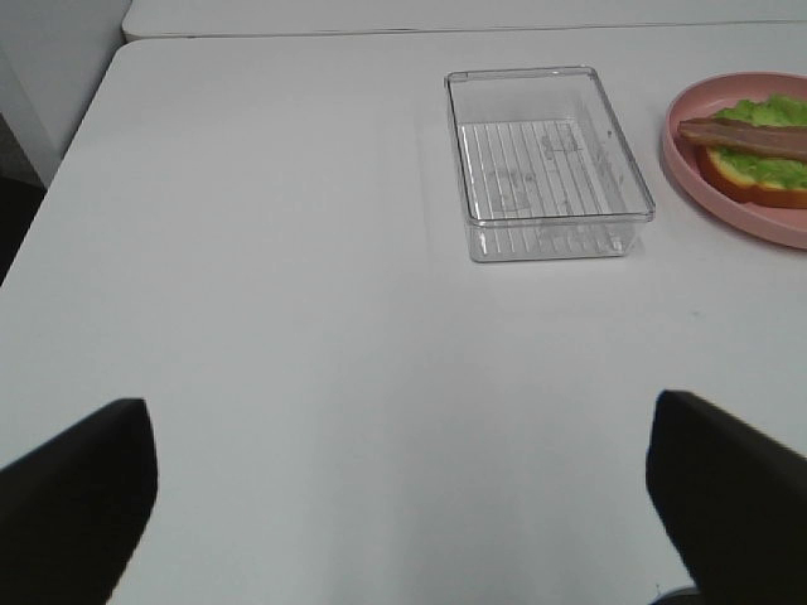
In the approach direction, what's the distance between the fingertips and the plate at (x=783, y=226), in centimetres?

About 33.5 centimetres

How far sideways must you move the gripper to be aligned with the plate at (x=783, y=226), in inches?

11.2 inches right

